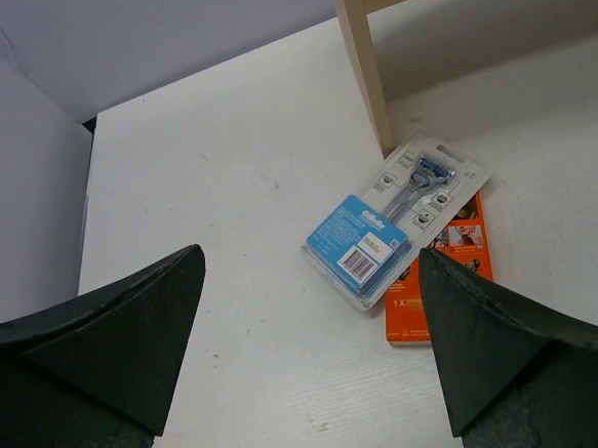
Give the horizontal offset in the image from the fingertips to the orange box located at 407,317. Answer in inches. right: 3.1 inches
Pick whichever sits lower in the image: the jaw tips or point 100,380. point 100,380
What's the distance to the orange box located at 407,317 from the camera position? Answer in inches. 14.4 inches
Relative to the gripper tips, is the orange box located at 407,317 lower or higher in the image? lower
